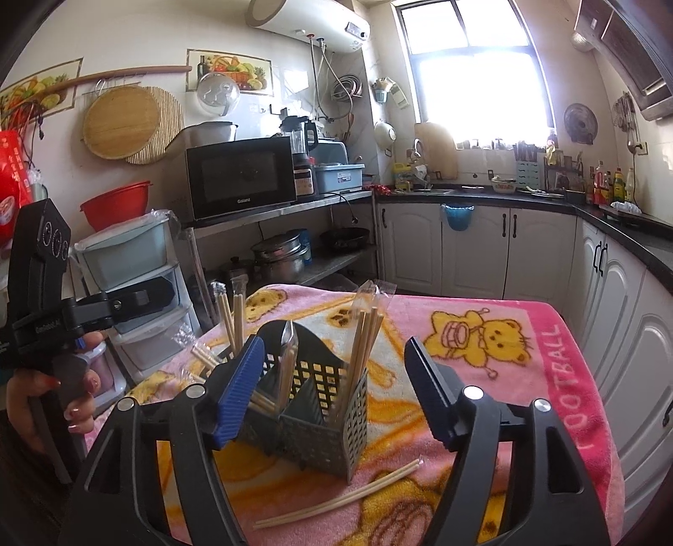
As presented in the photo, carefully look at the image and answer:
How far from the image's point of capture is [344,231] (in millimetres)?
1686

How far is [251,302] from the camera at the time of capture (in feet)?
2.263

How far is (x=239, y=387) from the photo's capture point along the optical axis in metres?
0.088

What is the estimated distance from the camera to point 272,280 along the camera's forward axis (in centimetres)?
112.6

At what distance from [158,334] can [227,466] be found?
0.657 metres

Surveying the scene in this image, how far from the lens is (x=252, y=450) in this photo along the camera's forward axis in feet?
0.864

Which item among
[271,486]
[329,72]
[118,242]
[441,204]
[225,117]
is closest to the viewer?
[271,486]

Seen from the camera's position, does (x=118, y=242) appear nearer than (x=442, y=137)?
Yes

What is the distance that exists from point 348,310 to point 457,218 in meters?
0.973

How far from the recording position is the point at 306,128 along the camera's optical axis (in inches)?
43.48

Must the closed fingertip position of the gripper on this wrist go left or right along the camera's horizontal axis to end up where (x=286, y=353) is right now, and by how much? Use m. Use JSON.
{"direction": "left", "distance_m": 0.034}

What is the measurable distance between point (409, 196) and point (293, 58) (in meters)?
1.282

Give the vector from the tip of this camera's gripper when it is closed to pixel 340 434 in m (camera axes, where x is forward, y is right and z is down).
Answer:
(0.052, 0.004, 0.092)

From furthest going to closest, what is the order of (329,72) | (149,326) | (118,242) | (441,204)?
1. (329,72)
2. (441,204)
3. (149,326)
4. (118,242)

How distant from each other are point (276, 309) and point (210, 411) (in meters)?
0.585

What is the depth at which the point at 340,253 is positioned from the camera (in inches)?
59.85

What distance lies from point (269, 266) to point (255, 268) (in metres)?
0.128

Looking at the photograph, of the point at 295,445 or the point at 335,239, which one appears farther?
the point at 335,239

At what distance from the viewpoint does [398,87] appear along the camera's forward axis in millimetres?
1638

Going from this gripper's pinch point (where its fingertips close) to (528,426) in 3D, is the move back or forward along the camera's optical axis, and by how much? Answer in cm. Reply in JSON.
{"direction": "back", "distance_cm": 7.2}

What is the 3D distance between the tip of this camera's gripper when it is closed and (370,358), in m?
0.317

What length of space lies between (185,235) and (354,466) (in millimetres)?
805

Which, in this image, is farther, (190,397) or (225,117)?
(225,117)

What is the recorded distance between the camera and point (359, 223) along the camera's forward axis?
1723 millimetres

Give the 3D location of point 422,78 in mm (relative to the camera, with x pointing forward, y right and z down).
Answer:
(1605, 744, -1666)

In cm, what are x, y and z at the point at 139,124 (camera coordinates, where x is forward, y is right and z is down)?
(71.7, -83.0, -64.7)

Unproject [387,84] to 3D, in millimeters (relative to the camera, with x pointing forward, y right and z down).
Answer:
(1558, 410, -1486)
